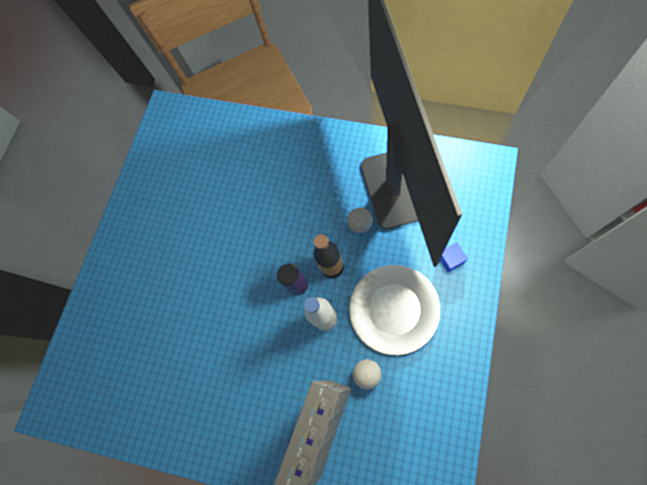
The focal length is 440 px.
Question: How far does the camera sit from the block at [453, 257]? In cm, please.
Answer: 105.7 cm.

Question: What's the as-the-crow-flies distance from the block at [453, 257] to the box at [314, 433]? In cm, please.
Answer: 54.0 cm.

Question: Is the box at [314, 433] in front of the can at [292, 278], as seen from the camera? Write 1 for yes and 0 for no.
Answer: 1

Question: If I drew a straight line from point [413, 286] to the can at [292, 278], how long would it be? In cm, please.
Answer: 31.3 cm.

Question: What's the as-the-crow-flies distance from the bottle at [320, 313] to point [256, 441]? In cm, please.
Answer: 36.9 cm.

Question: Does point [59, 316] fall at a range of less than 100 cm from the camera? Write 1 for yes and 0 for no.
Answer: 0

